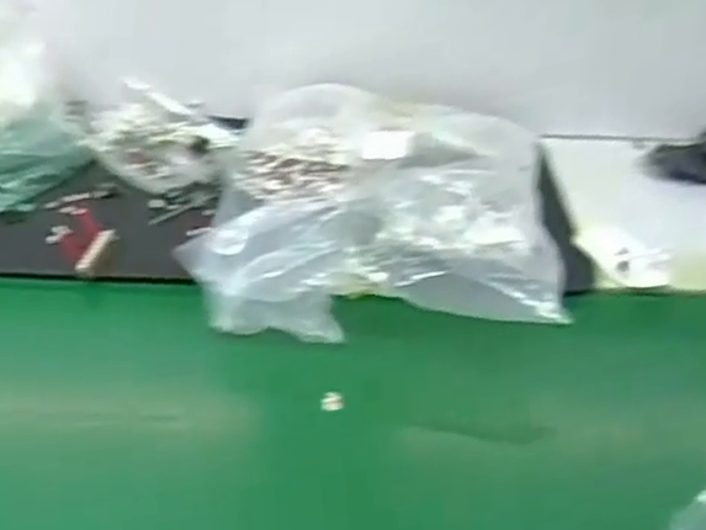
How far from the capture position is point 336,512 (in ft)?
2.796

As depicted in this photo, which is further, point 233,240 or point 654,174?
point 654,174

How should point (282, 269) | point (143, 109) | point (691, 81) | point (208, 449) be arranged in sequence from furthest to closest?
point (691, 81)
point (143, 109)
point (208, 449)
point (282, 269)

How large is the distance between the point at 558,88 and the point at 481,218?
0.660m

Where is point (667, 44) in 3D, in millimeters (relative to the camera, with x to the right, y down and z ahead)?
(421, -295, 1216)

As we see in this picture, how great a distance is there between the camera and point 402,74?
158.7 centimetres

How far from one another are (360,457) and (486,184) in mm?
289

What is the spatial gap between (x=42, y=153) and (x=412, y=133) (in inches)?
14.68

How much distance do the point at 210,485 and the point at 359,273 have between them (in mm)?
343

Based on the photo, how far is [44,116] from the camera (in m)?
0.889

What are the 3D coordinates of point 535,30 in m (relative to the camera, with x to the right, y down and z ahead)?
(0.285, -0.369, 1.411)

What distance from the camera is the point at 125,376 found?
0.938m

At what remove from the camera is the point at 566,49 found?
53.86 inches

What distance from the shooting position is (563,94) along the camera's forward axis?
4.537 feet

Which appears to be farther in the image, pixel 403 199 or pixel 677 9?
pixel 677 9

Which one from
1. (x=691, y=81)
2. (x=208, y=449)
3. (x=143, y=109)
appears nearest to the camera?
(x=208, y=449)

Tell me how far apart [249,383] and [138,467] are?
163 mm

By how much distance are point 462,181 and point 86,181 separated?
0.400 meters

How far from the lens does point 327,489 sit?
861 mm

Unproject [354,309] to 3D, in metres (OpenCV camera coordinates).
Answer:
(0.001, 0.046, 0.880)

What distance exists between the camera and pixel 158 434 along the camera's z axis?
92.8cm

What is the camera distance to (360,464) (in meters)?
0.848

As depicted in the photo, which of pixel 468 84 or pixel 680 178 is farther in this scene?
pixel 468 84
